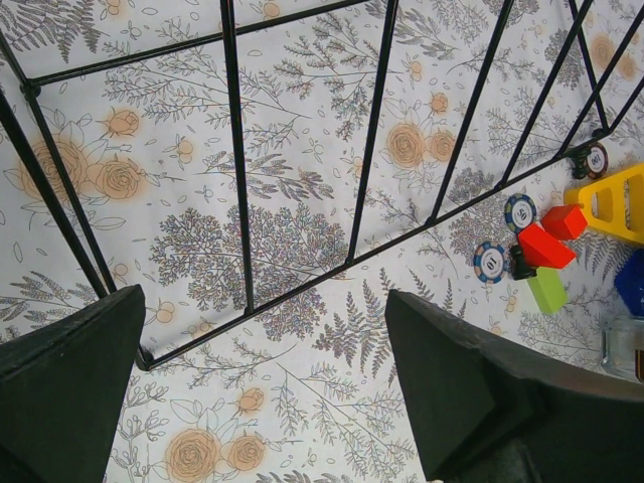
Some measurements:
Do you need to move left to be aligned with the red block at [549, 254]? no
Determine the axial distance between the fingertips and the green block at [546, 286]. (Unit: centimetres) About 15.7 cm, forward only.
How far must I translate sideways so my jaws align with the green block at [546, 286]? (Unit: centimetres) Maybe 27.0 cm to the right.
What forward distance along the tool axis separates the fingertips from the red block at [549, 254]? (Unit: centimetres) Close to 17.3 cm.
